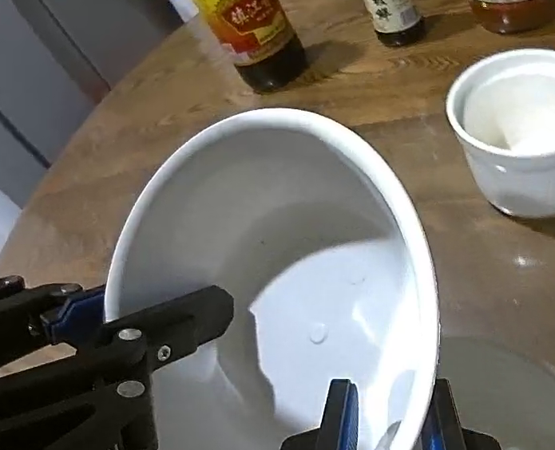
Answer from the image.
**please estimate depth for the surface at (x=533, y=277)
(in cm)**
~22.2 cm

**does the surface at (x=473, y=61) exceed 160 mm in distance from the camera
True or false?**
True

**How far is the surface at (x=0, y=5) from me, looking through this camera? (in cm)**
~99.3 cm

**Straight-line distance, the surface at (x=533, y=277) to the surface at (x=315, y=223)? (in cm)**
~13.3 cm

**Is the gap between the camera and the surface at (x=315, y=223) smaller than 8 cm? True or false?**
False

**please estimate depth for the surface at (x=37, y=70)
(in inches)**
~45.9 in

